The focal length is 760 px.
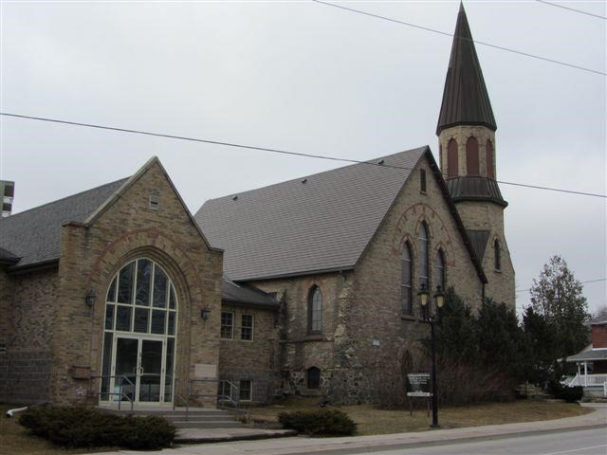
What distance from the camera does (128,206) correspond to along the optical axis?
24781 mm

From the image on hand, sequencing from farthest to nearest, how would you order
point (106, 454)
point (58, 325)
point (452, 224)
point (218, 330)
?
point (452, 224), point (218, 330), point (58, 325), point (106, 454)

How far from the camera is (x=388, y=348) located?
32.8 metres

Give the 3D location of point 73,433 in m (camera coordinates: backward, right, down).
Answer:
(-16.88, -5.10, 4.57)

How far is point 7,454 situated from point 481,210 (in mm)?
30597

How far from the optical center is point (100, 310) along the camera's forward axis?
23.8 m

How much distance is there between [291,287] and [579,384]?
27.1 meters

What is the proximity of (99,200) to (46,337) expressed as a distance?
5.25m

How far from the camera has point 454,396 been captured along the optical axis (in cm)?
2997

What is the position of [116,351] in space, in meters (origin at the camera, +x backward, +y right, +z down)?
(-24.31, -5.98, 3.95)

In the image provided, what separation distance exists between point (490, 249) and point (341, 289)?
41.1ft

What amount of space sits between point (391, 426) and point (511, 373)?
38.1 ft

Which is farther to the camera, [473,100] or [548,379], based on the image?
[473,100]

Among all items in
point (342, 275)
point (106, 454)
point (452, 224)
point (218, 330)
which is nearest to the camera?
point (106, 454)

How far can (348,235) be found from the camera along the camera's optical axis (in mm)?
33438

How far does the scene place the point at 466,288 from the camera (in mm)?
38000

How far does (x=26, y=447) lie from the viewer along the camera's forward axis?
55.6 ft

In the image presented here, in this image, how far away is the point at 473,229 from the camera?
41125 mm

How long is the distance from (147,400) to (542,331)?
19.7 metres

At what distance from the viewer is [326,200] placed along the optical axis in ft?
123

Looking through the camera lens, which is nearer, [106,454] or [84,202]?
[106,454]

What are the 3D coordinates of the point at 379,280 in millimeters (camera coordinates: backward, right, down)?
(-32969, 3305, 2279)

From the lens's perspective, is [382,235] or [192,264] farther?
[382,235]
